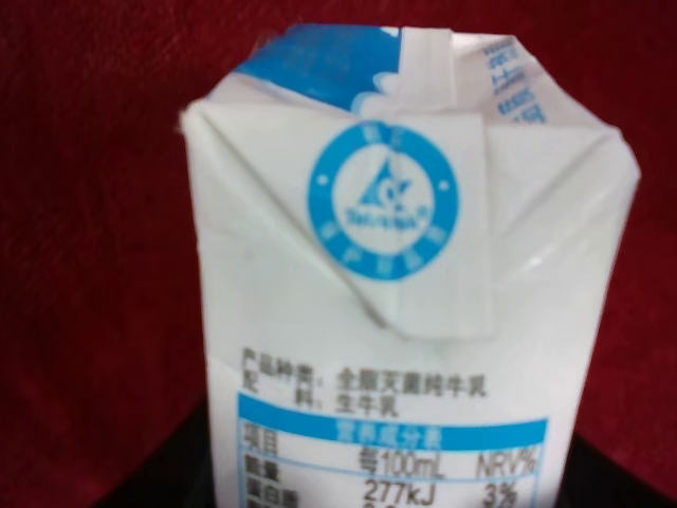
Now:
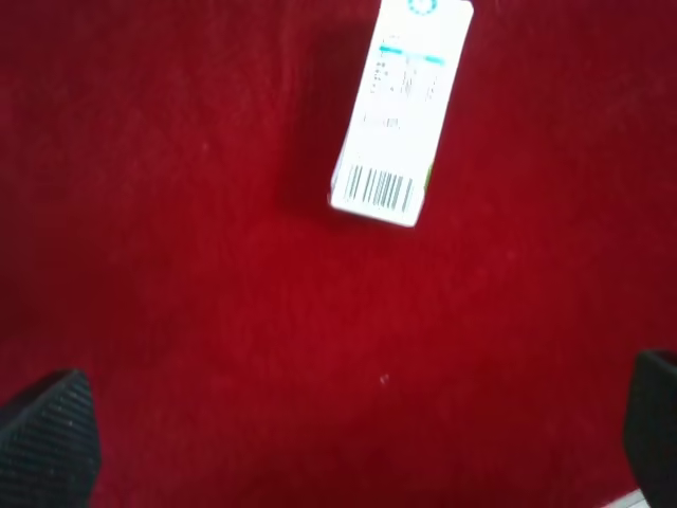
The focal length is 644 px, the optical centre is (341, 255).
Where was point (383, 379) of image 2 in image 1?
out of view
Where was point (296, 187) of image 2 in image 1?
[171, 409]
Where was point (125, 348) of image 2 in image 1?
out of view
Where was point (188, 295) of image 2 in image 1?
out of view
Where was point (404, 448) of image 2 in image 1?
out of view
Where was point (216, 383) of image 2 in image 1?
out of view
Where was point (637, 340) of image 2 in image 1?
out of view
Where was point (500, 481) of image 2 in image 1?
out of view
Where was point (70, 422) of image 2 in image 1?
on the gripper
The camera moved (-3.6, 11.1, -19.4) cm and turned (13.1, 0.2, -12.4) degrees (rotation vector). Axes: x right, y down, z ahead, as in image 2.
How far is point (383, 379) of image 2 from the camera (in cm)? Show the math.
Match in image 1: out of view, so can't triangulate
Depth by eye ≈ 36.9 cm
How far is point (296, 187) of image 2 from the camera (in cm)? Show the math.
Match in image 1: (171, 409)
Lens distortion: small
Corrected for the turn = (171, 409) rotated by (-13.1, -0.2, 12.4) degrees = (107, 530)
Shift in y = 530 - 187 = 343 px
Pixels from centre = 530 - 255 = 275 px
Depth = (focal length · move down - pixels from centre · move ahead) / shift = (644 · 11.1 - 275 · (-19.4)) / 343 = (7148.4 - (-5335)) / 343 = 12483.4 / 343 = 36.4 cm
